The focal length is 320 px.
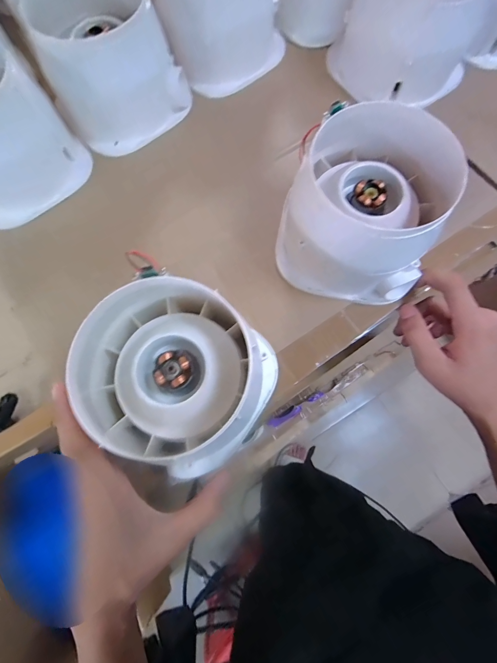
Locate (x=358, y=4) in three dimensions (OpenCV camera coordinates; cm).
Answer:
(11.2, -33.3, 32.8)

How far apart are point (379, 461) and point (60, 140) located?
58.17 inches

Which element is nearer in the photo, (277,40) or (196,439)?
(196,439)

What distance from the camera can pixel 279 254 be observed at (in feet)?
1.038

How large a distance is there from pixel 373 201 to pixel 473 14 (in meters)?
0.246

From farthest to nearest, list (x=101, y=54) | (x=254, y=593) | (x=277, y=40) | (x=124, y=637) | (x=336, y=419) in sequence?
1. (x=336, y=419)
2. (x=277, y=40)
3. (x=254, y=593)
4. (x=101, y=54)
5. (x=124, y=637)

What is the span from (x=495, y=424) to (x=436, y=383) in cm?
5.9

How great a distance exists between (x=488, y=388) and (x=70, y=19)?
541mm

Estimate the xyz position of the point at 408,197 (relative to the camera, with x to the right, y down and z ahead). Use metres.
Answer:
(0.131, -0.110, 0.264)

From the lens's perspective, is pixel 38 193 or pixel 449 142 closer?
pixel 449 142

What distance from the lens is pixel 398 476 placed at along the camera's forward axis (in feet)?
4.397

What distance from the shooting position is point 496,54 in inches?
14.92

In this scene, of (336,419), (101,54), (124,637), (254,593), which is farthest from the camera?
(336,419)

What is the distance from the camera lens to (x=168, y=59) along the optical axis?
0.335m

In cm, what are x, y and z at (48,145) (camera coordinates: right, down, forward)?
(-19.7, -18.3, 31.7)

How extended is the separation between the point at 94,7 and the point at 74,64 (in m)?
0.081

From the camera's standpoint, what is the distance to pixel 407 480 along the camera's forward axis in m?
1.326

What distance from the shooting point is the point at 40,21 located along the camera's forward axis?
0.315m

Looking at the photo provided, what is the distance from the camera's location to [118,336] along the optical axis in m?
0.256

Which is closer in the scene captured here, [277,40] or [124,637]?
[124,637]

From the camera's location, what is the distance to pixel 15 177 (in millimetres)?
313

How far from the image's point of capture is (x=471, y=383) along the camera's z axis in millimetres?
286

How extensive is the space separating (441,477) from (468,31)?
1.371 meters
